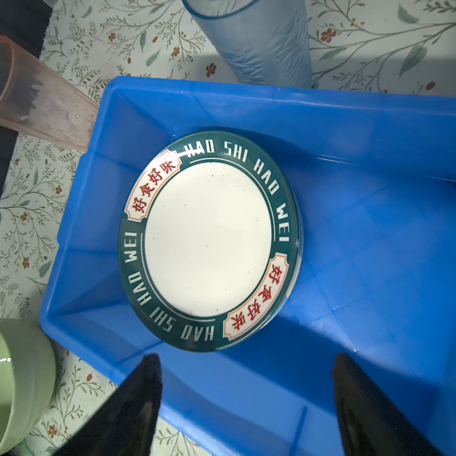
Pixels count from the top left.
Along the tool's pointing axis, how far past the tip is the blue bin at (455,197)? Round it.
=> 14 cm
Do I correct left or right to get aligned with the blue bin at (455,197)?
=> right
